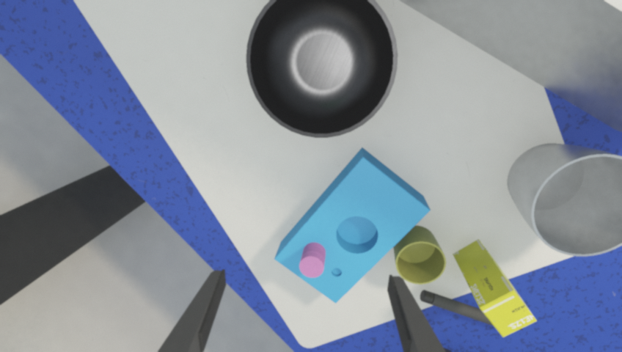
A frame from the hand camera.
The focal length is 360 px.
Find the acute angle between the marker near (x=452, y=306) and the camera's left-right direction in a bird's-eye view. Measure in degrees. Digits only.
18

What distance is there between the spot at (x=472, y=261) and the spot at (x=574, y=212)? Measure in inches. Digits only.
3.5

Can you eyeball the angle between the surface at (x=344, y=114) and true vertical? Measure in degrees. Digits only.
40

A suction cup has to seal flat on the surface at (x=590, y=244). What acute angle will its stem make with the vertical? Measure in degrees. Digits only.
87

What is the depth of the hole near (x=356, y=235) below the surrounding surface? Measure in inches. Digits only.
0.6

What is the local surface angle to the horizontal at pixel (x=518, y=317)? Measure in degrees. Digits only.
0

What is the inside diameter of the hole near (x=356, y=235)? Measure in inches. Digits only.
1.4

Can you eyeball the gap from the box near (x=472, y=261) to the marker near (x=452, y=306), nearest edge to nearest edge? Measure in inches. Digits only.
1.0

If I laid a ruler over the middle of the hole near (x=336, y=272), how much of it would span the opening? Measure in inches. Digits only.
0.3

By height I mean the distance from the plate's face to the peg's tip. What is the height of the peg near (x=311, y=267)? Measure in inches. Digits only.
0.9

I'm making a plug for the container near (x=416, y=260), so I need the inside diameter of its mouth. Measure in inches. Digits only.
1.5

